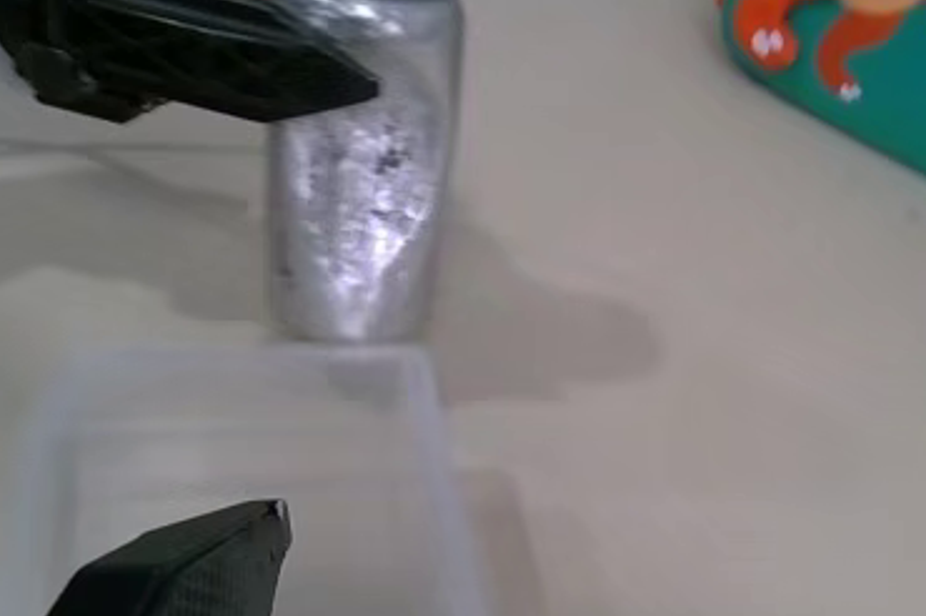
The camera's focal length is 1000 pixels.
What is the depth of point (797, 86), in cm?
53.5
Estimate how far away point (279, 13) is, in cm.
25.6
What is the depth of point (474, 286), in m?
0.38
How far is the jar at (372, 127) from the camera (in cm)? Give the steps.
Physical size ≈ 5.4 cm
Endpoints: (274, 124), (456, 130)
Apparent size = √((456 - 274)² + (130 - 124)²) = 182 px
Depth = focal length × physical size / apparent size = 1000 × 5.4 / 182 = 29.7 cm
